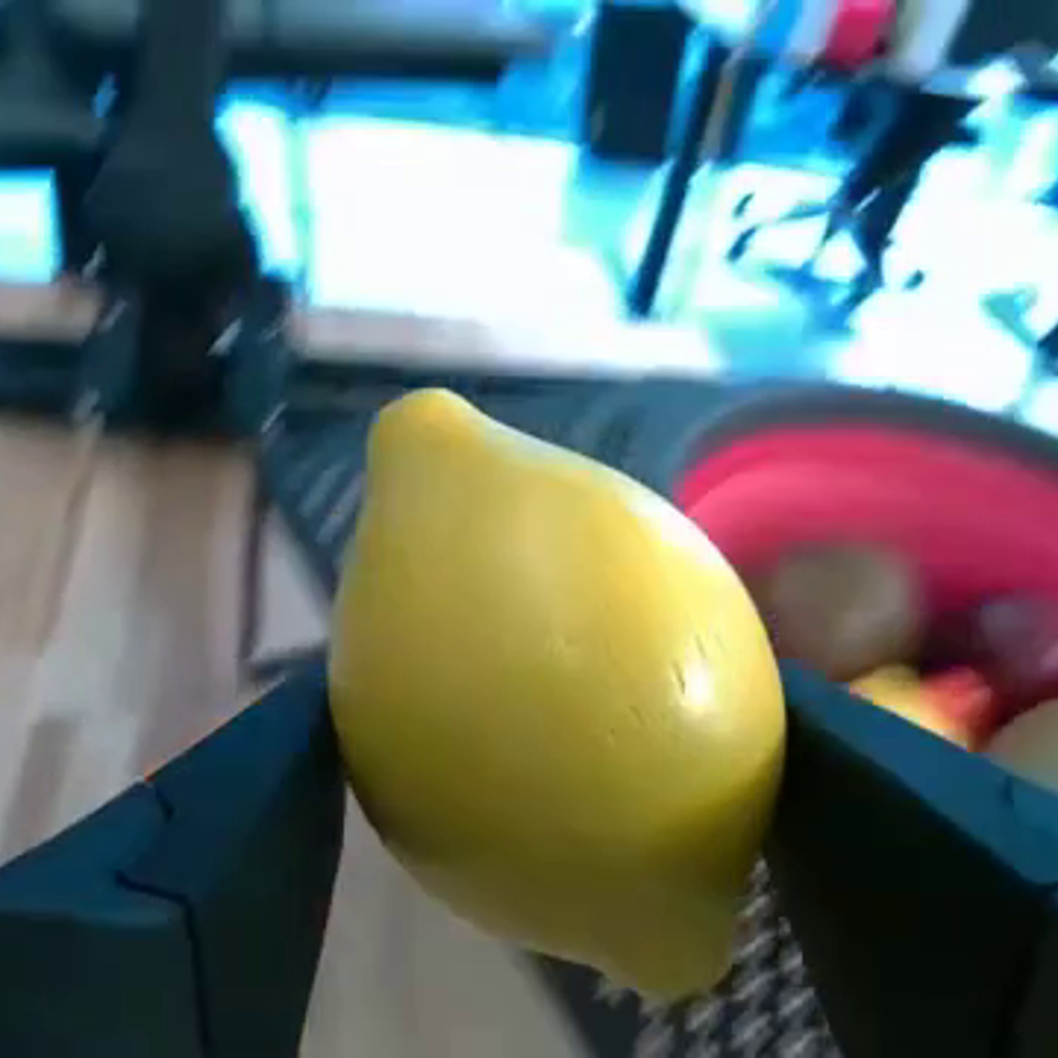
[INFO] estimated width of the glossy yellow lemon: 45 millimeters
